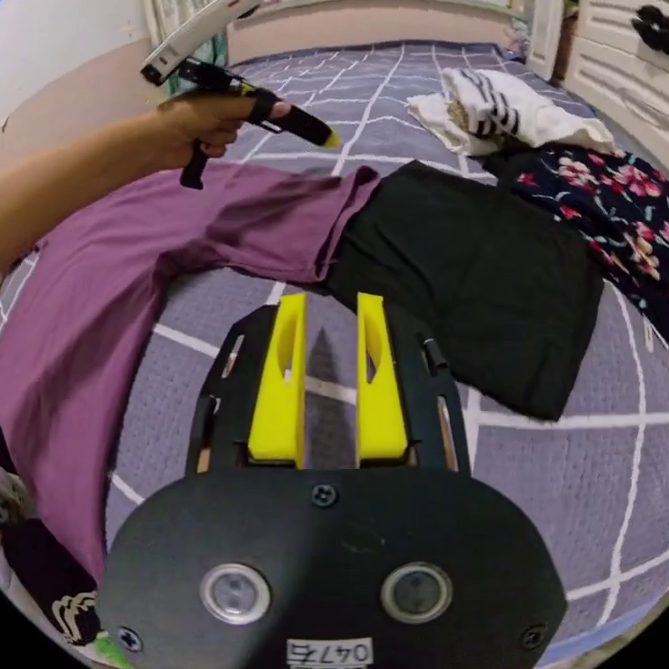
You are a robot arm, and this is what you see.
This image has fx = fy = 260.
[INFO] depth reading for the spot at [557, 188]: 20.4 cm.
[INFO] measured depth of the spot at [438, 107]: 34.7 cm.
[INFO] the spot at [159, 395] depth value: 20.9 cm.
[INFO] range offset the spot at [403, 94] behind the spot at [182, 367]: 23.2 cm.
